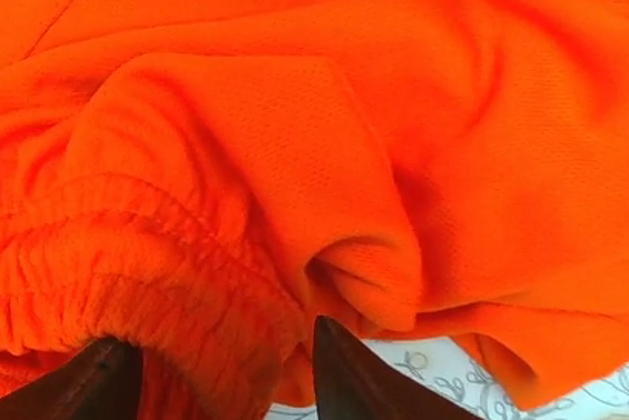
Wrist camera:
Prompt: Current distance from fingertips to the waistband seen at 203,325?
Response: About 6 mm

